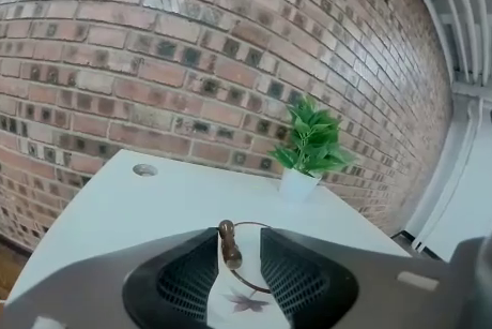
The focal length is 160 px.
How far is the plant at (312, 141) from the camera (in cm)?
40.8
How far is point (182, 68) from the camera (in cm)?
36.9
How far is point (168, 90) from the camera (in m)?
0.380
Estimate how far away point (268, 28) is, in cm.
38.4
